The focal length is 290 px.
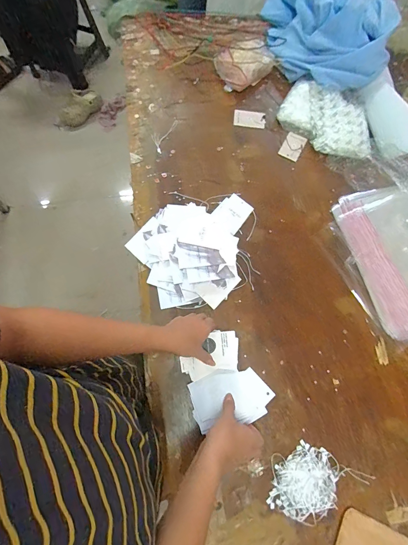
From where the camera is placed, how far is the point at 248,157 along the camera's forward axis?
732 mm

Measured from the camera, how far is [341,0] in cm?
68.1

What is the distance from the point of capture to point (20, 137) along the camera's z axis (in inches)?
63.02

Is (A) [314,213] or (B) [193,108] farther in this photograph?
(B) [193,108]

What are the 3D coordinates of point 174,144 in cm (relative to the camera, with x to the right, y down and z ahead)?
(-7.4, -32.2, 73.5)

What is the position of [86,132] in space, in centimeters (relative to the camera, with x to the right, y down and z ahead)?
(-63.5, -75.4, 158.4)

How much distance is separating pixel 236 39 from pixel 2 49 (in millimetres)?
1503

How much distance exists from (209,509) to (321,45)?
3.133ft

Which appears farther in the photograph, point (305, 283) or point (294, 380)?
point (305, 283)

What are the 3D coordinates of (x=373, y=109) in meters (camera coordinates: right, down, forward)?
(0.414, -0.397, 0.716)

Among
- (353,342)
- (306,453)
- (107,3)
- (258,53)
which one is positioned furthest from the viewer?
(107,3)

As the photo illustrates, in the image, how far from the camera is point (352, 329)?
61.2 centimetres

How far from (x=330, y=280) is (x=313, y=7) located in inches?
26.22

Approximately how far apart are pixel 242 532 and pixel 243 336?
0.33 m

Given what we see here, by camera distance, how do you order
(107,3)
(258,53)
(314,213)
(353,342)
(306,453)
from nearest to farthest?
(306,453), (353,342), (314,213), (258,53), (107,3)

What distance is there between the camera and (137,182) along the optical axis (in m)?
0.70

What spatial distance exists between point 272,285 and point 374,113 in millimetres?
503

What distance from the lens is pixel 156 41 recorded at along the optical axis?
0.82 meters

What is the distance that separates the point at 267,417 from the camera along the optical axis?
56.0 cm

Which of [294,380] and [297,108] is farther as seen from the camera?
[297,108]

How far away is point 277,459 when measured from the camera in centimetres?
53.4

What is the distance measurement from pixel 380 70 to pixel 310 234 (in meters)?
0.43

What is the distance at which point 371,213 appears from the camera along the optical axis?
0.67 meters
